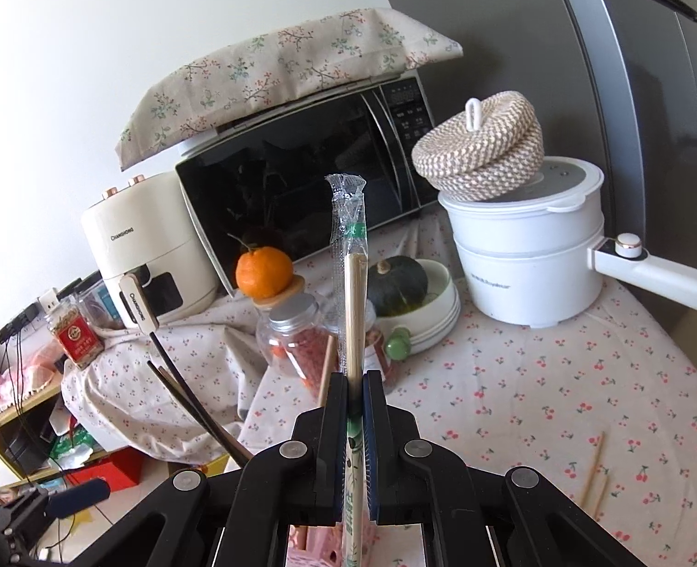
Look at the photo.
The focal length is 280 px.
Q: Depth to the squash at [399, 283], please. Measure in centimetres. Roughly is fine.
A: Looks like 46 cm.
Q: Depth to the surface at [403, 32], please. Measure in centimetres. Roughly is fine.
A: Looks like 47 cm.
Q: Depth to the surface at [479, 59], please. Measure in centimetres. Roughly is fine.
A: Looks like 57 cm.
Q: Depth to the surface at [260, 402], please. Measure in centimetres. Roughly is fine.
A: Looks like 49 cm.
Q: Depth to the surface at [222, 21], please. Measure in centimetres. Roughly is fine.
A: Looks like 66 cm.
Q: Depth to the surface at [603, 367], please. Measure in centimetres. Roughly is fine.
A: Looks like 31 cm.
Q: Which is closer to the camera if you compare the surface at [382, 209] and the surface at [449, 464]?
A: Going with the surface at [449, 464].
